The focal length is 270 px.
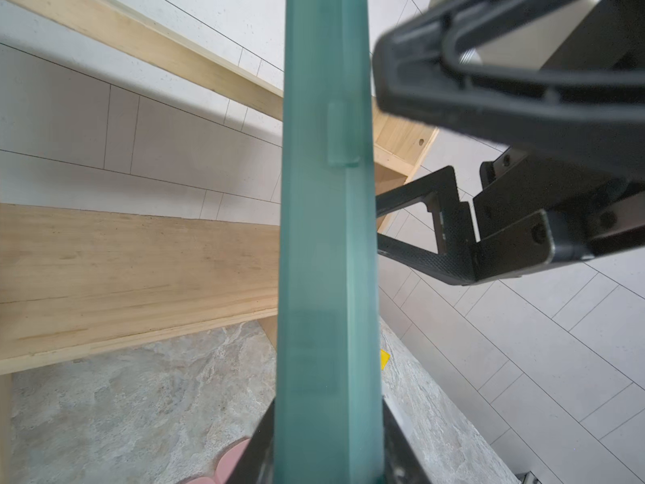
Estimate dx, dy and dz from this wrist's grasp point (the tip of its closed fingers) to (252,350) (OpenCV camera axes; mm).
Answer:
(-142, 147, 440)

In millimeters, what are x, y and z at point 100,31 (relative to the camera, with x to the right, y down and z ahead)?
(-103, -92, 134)

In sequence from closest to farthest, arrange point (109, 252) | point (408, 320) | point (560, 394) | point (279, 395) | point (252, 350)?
point (279, 395) → point (109, 252) → point (252, 350) → point (560, 394) → point (408, 320)

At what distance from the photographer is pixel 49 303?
23.4 cm

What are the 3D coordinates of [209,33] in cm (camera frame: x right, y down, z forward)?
(-17.9, -30.9, 45.2)

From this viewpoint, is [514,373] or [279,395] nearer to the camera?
[279,395]

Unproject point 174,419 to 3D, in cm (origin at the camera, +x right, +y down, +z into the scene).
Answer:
(-21.1, 23.7, 38.4)

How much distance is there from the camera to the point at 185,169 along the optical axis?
54.7cm

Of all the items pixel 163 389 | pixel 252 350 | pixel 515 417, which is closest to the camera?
pixel 163 389

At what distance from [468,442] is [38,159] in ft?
3.10

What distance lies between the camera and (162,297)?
11.46 inches

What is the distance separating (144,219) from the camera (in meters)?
0.38

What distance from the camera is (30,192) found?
1.486 ft

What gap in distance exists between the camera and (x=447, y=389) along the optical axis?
75.9cm

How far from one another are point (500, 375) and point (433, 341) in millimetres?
179

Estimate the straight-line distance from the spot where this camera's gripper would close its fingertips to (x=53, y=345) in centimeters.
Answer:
23.9

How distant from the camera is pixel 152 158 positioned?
0.51 meters

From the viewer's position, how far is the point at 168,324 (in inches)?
10.57

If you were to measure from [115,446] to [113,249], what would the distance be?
0.757ft

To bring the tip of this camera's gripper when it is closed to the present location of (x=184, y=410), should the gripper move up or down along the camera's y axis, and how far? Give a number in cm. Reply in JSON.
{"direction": "down", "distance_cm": 17.9}

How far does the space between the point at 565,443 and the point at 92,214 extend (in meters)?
0.98

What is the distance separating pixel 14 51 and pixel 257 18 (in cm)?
32.2

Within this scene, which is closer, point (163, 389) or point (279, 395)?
point (279, 395)

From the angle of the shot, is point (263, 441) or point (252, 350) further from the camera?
point (252, 350)

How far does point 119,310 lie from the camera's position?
0.843ft

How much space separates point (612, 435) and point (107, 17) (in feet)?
3.07

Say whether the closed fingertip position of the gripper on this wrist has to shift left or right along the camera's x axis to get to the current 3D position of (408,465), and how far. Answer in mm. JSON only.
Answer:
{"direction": "right", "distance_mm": 17}
